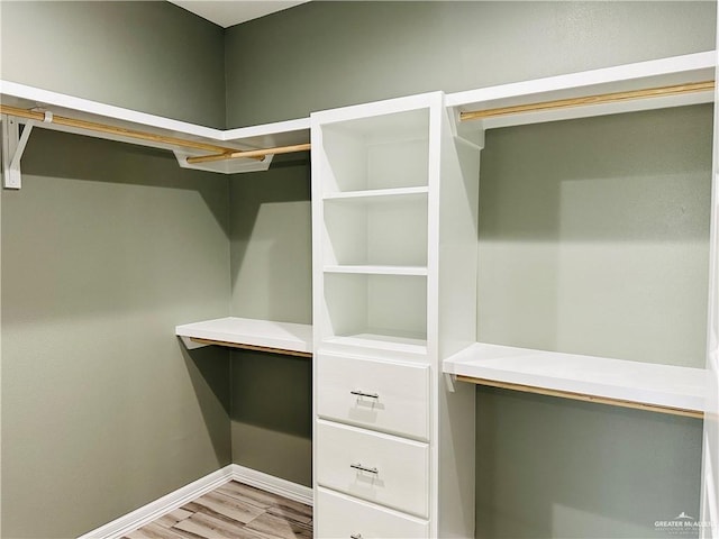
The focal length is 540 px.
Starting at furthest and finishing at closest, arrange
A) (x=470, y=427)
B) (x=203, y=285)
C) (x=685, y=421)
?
(x=203, y=285), (x=470, y=427), (x=685, y=421)

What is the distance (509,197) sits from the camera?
6.80 ft

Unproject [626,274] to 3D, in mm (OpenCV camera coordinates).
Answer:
(917, 17, 1857)

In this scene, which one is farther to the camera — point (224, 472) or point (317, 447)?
point (224, 472)

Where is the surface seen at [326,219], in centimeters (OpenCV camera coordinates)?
(-13, -19, 207)

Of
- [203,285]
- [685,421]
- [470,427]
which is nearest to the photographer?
[685,421]

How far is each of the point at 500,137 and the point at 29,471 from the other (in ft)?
7.29

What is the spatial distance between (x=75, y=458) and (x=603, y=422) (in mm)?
2078

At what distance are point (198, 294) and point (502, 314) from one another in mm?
1529

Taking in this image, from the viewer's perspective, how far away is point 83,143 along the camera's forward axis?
223 cm

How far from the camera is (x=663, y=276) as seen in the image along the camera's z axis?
5.89 ft

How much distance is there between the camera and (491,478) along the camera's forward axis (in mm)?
2158

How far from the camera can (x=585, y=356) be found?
6.34 ft

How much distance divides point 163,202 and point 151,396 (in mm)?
920

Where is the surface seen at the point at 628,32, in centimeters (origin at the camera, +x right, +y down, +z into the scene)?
(92, -81, 184)

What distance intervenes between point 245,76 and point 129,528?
7.42 feet

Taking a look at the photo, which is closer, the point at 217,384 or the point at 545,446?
the point at 545,446

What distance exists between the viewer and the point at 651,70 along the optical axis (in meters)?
1.46

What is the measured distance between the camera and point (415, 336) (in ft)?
7.32

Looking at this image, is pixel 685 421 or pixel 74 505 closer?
pixel 685 421

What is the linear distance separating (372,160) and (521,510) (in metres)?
1.53

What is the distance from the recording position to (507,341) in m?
2.10

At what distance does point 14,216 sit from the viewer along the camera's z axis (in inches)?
78.9
